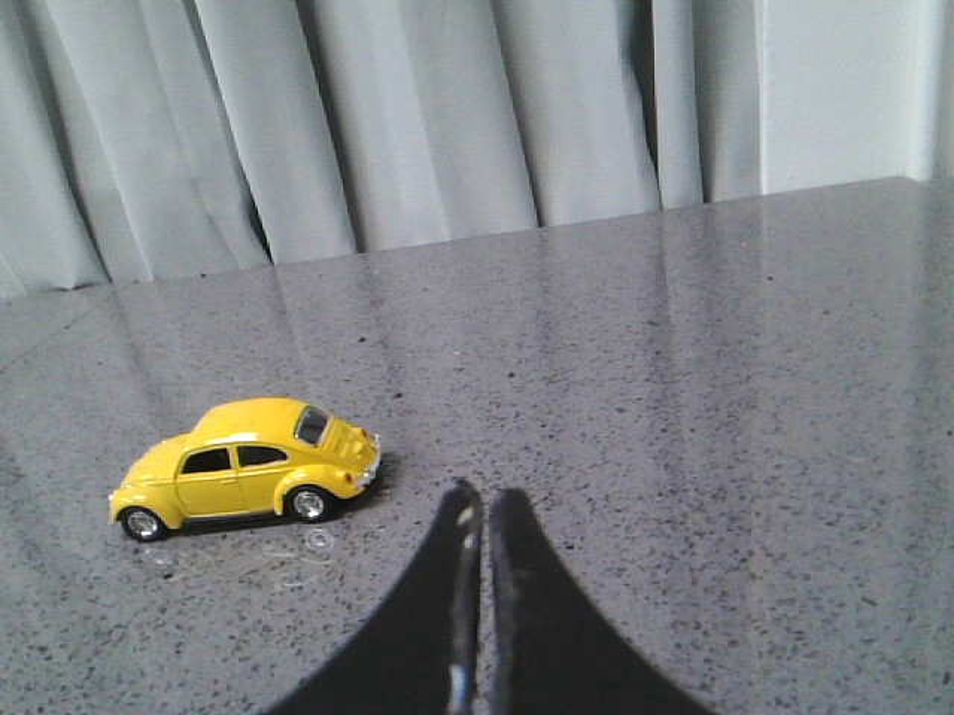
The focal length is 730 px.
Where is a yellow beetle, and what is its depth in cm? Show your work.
Position in the image: (260, 455)
Opposite edges: (124, 479), (380, 448)
Size in the image = sqrt((380 - 124)^2 + (479 - 448)^2) = 258 px
Physical size: about 10.4 cm
Distance = focal length * physical size / size in the image = 730 * 10.4 / 258 = 29.4 cm
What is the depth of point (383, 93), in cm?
62.2
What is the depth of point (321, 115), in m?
0.629
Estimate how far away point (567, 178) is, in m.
0.642
